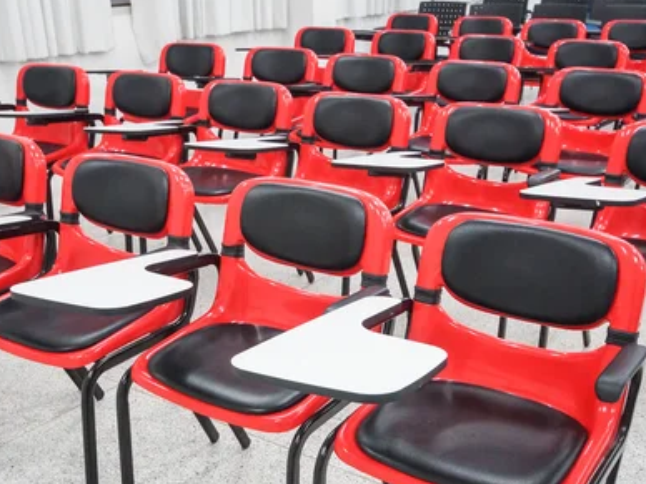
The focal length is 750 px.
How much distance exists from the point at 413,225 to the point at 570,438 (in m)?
1.28

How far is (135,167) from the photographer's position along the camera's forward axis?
6.84ft

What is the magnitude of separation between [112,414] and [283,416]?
1.01 meters

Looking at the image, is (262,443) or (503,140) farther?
(503,140)

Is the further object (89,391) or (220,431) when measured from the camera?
(220,431)

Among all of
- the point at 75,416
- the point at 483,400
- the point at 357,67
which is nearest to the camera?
the point at 483,400

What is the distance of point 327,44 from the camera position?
554 centimetres

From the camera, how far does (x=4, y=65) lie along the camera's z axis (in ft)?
16.5

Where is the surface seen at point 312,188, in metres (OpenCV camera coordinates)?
(-0.03, -0.13, 1.84)

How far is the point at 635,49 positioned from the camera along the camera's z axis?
18.8 feet

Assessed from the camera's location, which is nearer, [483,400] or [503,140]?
[483,400]

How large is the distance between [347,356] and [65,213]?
4.12 feet

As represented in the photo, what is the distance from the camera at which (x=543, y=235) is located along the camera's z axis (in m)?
1.57

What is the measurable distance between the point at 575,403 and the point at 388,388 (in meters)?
0.62

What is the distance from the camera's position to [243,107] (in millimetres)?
3465

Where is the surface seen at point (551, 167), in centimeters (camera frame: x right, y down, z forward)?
(82, -27, 272)

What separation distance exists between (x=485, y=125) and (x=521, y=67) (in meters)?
2.20

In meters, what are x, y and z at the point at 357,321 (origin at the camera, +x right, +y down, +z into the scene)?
(0.06, 0.15, 1.43)

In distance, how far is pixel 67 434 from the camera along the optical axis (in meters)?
2.22

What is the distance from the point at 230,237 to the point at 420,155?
3.68 ft

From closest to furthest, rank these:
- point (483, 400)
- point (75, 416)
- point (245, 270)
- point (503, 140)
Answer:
point (483, 400) → point (245, 270) → point (75, 416) → point (503, 140)

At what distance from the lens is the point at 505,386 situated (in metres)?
1.66

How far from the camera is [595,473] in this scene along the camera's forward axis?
1359 mm
